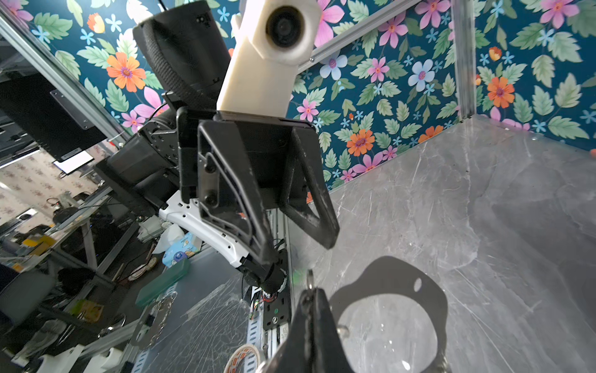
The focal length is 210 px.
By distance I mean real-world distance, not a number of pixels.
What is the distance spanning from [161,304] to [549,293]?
980 mm

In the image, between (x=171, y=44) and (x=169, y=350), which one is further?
(x=169, y=350)

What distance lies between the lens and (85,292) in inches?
98.21

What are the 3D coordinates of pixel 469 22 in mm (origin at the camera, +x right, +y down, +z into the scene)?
(445, -420, 593)

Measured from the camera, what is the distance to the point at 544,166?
46.7cm

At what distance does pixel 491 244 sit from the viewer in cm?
40.6

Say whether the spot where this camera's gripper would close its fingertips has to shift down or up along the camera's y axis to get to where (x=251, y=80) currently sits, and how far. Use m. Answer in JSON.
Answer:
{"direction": "up", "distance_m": 0.112}

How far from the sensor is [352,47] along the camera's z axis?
2.011 ft

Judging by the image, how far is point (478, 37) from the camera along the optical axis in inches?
23.46

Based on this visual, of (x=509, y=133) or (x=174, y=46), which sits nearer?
(x=174, y=46)

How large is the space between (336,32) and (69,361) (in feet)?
4.098

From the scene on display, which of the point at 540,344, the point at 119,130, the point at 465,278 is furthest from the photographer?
the point at 119,130

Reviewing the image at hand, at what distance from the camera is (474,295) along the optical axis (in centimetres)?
36.1

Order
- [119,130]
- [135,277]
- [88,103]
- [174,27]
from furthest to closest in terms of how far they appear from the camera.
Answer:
1. [135,277]
2. [119,130]
3. [88,103]
4. [174,27]

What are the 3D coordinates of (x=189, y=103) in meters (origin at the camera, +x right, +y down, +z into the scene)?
(-0.112, -0.065, 0.189)

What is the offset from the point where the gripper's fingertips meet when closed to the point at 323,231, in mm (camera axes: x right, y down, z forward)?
(9, -19, 41)

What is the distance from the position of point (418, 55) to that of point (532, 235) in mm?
535

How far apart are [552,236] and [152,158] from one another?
64.9 cm

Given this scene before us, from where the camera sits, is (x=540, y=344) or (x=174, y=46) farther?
(x=540, y=344)

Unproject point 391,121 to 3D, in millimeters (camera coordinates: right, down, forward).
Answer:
(278, -193, 740)

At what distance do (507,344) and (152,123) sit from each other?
1.787ft

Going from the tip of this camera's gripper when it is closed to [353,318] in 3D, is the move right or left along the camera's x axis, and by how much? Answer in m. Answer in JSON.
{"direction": "right", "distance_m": 0.084}

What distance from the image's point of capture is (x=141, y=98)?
1.926ft

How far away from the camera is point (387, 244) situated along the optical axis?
0.504 m

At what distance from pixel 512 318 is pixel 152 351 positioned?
841 mm

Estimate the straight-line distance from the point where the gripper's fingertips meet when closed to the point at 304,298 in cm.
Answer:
0.9

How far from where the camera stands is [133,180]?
0.341m
